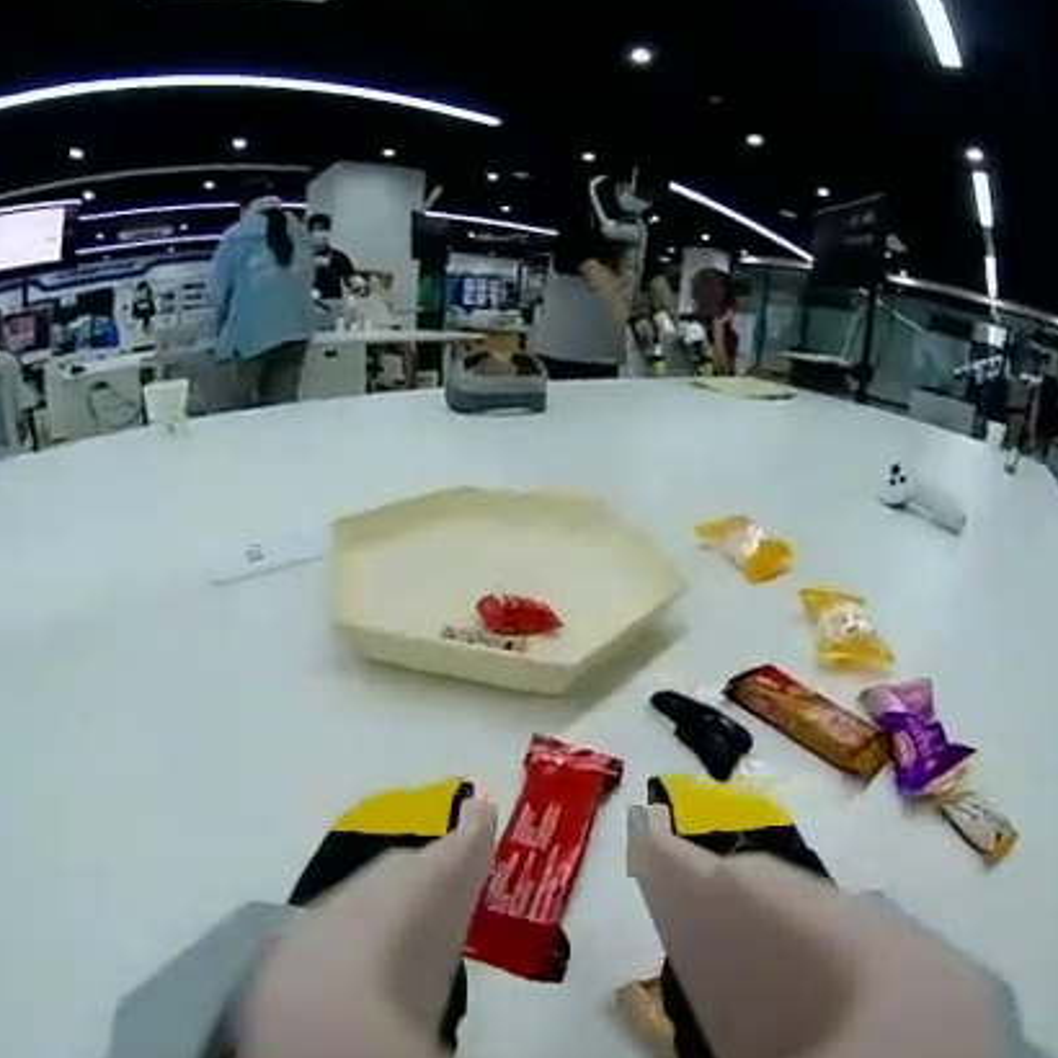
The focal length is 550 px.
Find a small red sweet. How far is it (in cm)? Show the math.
Location: (509, 615)
Opposite edges: (478, 613), (560, 620)
Size in pixels = √((560 - 478)² + (620 - 613)²) = 82 px
True size ≈ 4.3 cm
Distance from the camera = focal length × true size / size in pixels = 550 × 4.3 / 82 = 28.8 cm
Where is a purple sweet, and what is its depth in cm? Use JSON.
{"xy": [932, 762], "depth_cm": 17.6}
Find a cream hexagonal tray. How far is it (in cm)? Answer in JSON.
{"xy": [416, 558], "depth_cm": 35.0}
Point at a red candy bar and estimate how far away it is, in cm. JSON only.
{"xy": [514, 932], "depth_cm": 12.5}
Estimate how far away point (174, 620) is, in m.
0.26
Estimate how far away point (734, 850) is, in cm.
6.9
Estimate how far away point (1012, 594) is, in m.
0.36
